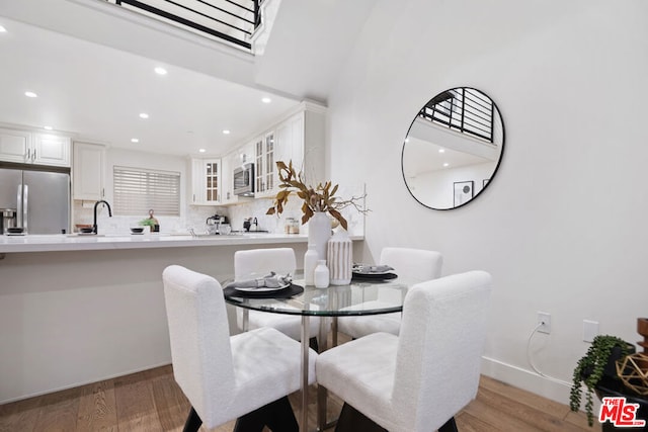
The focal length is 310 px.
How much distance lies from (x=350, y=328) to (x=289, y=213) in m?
2.43

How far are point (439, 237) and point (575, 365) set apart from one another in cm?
108

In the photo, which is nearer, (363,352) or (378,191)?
(363,352)

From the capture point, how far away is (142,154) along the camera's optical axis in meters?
5.43

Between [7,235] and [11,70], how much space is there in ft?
5.61

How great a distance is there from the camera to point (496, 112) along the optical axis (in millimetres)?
2064

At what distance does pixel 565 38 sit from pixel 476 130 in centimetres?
66

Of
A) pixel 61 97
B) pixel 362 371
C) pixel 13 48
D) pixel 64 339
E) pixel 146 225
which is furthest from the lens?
pixel 146 225

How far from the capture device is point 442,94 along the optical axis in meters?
2.39

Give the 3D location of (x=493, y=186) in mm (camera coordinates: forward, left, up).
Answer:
(2080, -1150, 199)

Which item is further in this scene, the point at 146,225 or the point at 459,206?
the point at 146,225

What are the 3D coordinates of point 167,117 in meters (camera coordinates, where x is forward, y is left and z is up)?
(3.74, 1.91, 1.20)

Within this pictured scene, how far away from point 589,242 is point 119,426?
2.65 meters

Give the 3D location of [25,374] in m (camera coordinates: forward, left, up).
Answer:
(1.77, 1.72, -0.92)

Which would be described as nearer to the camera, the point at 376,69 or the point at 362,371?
the point at 362,371

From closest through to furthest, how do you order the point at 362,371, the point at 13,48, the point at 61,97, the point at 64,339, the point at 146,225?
the point at 362,371 → the point at 64,339 → the point at 13,48 → the point at 61,97 → the point at 146,225

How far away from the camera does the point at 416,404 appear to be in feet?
3.00

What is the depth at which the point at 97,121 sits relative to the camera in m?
3.87

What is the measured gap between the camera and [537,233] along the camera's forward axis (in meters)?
1.87

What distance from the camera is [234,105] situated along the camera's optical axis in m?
3.38

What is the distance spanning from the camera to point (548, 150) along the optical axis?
72.0 inches

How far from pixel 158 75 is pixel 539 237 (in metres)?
3.19

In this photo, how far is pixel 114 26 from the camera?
2.31 meters
